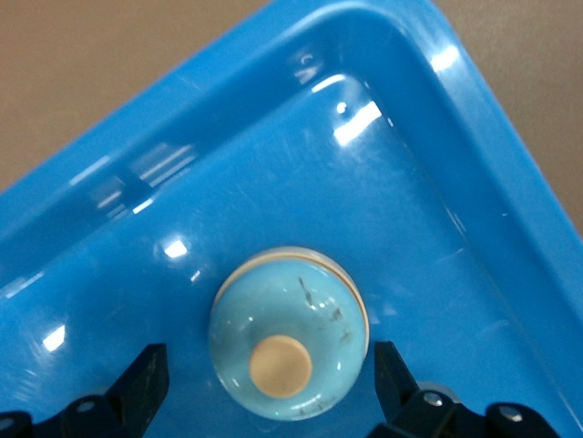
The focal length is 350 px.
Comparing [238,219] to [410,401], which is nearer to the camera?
[410,401]

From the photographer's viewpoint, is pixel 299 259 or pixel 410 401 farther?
pixel 299 259

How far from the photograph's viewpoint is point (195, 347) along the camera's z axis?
0.16m

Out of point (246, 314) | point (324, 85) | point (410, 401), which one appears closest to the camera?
point (410, 401)

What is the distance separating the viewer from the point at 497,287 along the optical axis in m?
0.15

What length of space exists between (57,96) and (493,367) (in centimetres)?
22.6

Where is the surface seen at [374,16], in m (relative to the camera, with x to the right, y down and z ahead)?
(0.028, -0.069, 0.118)

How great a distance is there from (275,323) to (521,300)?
0.10 m

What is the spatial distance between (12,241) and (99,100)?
2.70 inches

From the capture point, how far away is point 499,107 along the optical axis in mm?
117

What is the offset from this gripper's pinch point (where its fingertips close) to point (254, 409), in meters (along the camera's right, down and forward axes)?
(-0.004, 0.011, -0.033)

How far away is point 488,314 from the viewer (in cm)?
14.9

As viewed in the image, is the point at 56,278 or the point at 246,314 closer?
the point at 246,314

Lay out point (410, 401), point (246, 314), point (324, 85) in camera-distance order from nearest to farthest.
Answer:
point (410, 401), point (246, 314), point (324, 85)

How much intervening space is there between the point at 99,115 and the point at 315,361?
138 millimetres

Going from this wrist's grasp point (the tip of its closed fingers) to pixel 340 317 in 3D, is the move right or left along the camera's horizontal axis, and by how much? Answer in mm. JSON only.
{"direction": "right", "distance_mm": 27}

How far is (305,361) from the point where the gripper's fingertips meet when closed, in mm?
51

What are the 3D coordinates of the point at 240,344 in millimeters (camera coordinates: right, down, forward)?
(-19, 44, 124)

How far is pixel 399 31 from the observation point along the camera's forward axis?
0.12 meters

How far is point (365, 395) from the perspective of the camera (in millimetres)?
157

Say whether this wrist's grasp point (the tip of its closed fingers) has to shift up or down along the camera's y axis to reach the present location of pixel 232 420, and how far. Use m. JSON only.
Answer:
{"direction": "down", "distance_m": 0.032}

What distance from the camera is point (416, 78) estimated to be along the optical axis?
0.12m

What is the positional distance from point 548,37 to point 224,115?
5.37 inches

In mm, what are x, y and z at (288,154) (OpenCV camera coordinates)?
(-2, -28, 151)

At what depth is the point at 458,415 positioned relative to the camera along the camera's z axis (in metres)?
0.10

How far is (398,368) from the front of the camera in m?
0.12

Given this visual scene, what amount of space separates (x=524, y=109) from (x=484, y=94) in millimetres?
44
